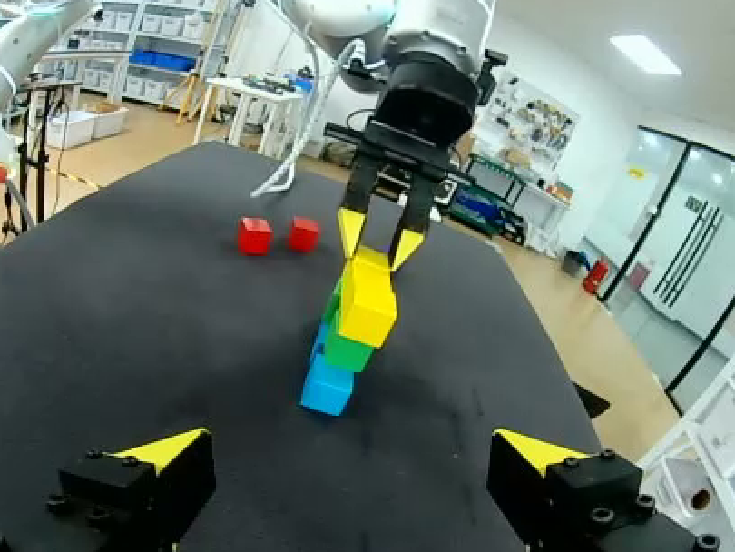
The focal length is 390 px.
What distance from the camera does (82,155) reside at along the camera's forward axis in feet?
7.017

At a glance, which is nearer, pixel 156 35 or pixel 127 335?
pixel 127 335

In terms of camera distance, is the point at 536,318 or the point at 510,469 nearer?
the point at 510,469

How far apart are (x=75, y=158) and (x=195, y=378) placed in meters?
2.807

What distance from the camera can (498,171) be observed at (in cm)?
413.2

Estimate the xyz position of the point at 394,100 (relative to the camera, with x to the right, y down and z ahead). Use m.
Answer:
(0.020, -0.130, 0.263)

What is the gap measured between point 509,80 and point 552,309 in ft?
8.989

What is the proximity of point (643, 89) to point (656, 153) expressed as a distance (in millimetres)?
817

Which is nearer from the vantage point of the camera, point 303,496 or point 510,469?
point 510,469

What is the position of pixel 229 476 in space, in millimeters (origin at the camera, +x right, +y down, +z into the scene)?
(-82, 118, 195)

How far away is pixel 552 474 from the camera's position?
6.4cm

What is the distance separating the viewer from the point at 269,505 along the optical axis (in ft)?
0.620

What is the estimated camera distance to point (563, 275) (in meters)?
4.179

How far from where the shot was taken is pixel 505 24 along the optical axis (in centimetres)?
355.2

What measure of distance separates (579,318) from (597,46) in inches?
120.30

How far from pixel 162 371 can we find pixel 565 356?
2.635 m

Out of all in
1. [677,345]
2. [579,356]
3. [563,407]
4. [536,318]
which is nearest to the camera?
[563,407]

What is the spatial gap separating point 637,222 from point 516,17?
2.815 metres

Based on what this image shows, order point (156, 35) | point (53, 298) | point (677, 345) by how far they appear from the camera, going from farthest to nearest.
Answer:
point (156, 35), point (677, 345), point (53, 298)

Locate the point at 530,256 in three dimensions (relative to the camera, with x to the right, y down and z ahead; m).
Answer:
(1.883, -0.239, 4.159)

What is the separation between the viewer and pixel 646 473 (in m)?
1.081

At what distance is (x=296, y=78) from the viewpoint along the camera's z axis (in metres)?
3.162

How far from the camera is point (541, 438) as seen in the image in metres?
0.334
